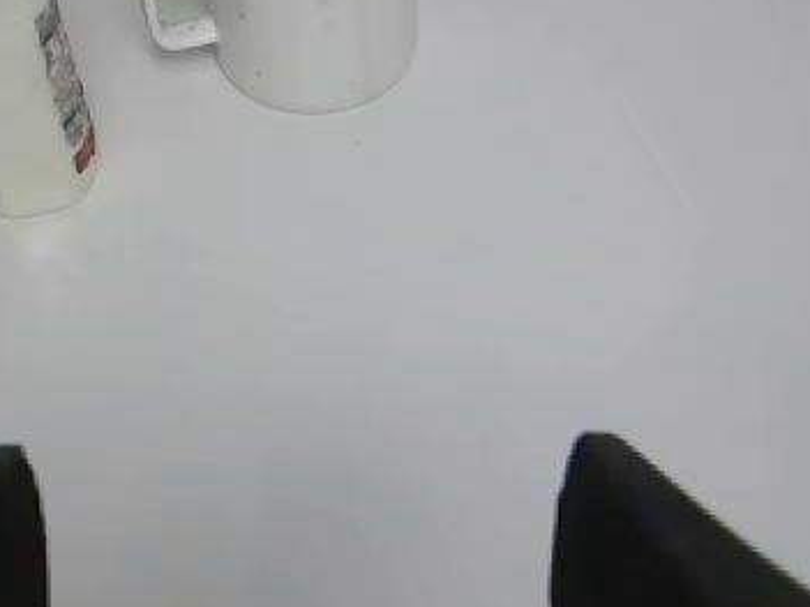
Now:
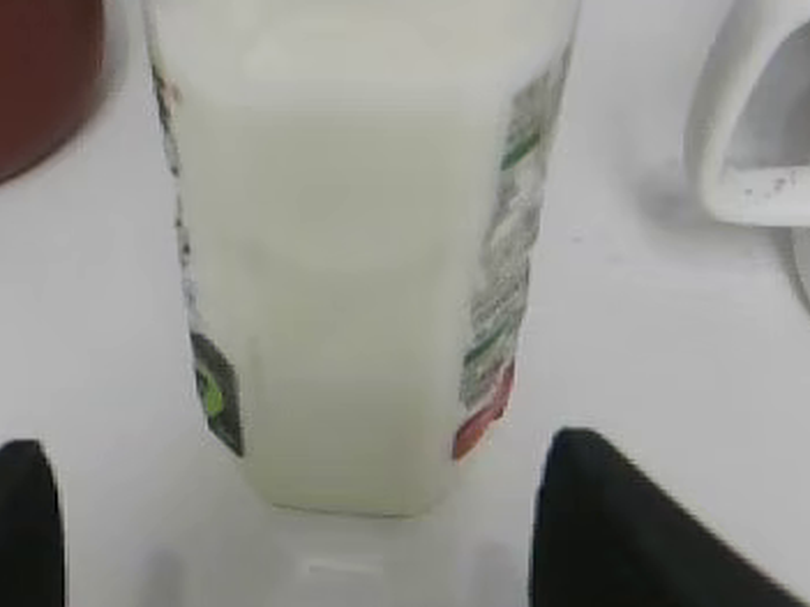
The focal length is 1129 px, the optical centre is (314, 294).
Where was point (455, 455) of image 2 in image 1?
[79, 171]
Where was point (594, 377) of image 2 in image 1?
[140, 133]
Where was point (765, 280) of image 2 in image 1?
[209, 72]
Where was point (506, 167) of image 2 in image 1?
[44, 45]
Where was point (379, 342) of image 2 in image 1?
[25, 125]
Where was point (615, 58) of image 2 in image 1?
out of view
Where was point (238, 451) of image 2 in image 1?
out of view
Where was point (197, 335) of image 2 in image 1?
out of view
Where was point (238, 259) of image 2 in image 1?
out of view
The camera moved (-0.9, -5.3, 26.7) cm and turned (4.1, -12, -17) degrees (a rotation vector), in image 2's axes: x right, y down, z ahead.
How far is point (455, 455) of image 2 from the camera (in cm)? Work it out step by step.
Match in image 1: (79, 171)
Lens distortion: small
Corrected for the turn = (79, 171) rotated by (-4.1, 12, 17) degrees = (349, 226)
Disparity in y = 226 - 455 = -229 px
Pixels from centre = 226 - 294 = -68 px
Depth = (focal length * move down - pixels from centre * move ahead) / disparity = (1129 * (-5.3) - (-68) * 26.7) / (-229) = (-5983.7 - (-1815.6)) / (-229) = -4168.1 / (-229) = 18.2 cm
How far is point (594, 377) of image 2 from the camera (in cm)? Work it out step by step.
Match in image 1: (140, 133)
Lens distortion: small
Corrected for the turn = (140, 133) rotated by (-4.1, 12, 17) degrees = (417, 206)
Disparity in x = 417 - 594 = -177 px
Pixels from centre = 417 - 314 = 103 px
Depth = (focal length * move right - pixels from centre * move ahead) / disparity = (1129 * (-0.9) - 103 * 26.7) / (-177) = (-1016.1 - 2750.1) / (-177) = -3766.2 / (-177) = 21.3 cm
